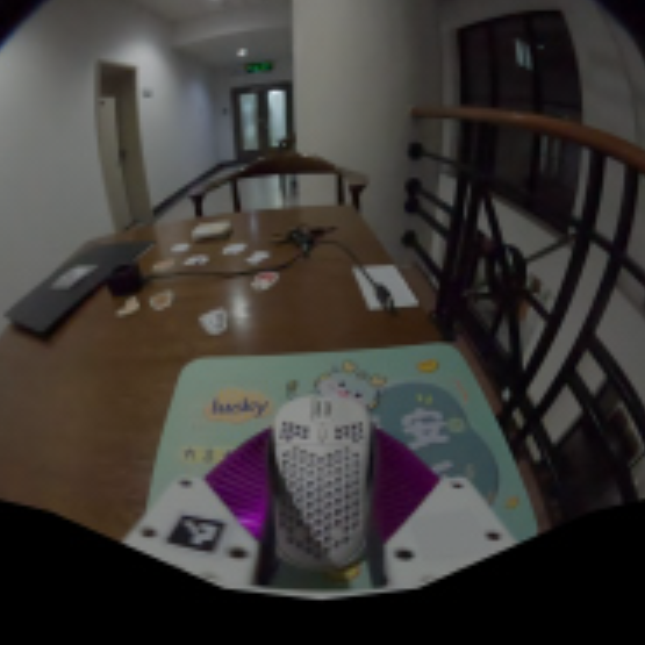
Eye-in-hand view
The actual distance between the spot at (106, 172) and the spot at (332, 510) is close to 144.6 inches.
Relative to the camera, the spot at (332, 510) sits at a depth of 4.9 inches.
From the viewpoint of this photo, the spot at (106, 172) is 92.9 inches away.
